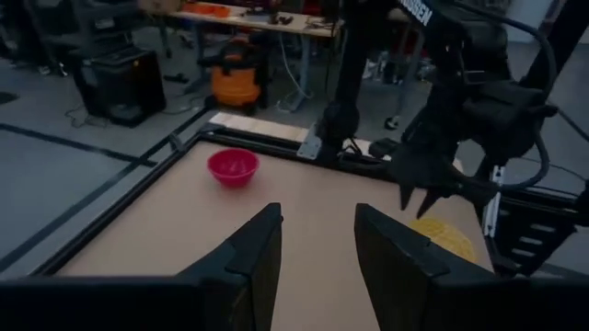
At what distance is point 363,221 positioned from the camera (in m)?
0.096

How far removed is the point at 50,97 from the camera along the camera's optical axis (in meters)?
2.891

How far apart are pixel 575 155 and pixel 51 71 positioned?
17.171 feet

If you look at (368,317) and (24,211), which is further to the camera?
(24,211)

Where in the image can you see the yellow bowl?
(445, 240)

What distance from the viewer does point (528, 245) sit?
2.420 feet

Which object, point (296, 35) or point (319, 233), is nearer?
point (319, 233)

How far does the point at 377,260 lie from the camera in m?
0.085

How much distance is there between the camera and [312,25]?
2.805m

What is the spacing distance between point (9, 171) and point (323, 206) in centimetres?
238.6

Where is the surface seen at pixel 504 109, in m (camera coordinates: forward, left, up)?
(0.304, -0.214, 0.060)

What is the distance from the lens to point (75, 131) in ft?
7.997

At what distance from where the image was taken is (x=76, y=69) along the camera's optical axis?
2.458 m

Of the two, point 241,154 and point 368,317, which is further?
point 241,154

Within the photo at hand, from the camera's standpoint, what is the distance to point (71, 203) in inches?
70.50

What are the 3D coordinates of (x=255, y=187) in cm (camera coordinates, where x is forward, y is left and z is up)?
(70.5, 9.7, -4.4)

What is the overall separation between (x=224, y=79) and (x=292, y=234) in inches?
96.64

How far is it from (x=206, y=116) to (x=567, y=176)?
2.950 m
